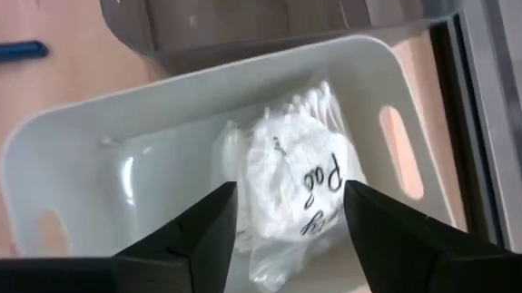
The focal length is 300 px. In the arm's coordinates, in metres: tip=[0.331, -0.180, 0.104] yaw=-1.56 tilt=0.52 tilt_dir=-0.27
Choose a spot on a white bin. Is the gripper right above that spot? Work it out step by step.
White bin: pixel (105, 161)
Spot straight below the gripper: (276, 195)
Error right in the image ≈ -0.107 m
Error up in the image ≈ 0.021 m
Image right, in the arm's axes = (cos(yaw), sin(yaw)) = (cos(-1.56), sin(-1.56)) = (0.011, -1.000)
Image up, in the arm's axes = (-sin(yaw), cos(yaw)) = (1.000, 0.011)
Move = error right × image right + error up × image up = -0.107 × (0.011, -1.000) + 0.021 × (1.000, 0.011) = (0.020, 0.107) m
Goal = tip + move = (0.331, -0.180) + (0.020, 0.107) = (0.351, -0.073) m
Distance to move = √(0.020² + 0.107²) = 0.109 m
Lined up (within 0.02 m)? 0.109 ≥ 0.02, so no
